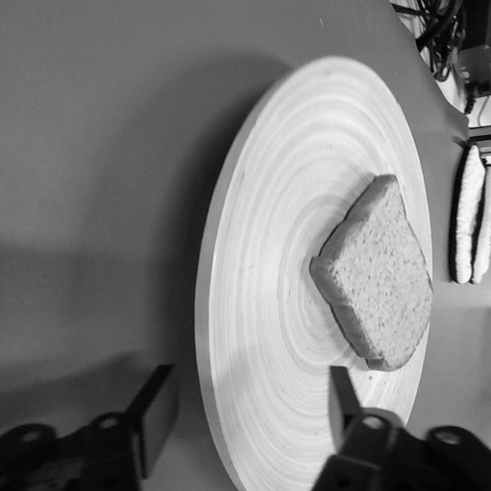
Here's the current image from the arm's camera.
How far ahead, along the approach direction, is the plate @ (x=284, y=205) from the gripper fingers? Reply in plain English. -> Still 85 millimeters.
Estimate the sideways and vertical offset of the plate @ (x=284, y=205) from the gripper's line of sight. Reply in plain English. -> 15 millimeters right and 82 millimeters up, then it's aligned.
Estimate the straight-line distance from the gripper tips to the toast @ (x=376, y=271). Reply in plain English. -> Around 176 millimeters to the toast @ (x=376, y=271).
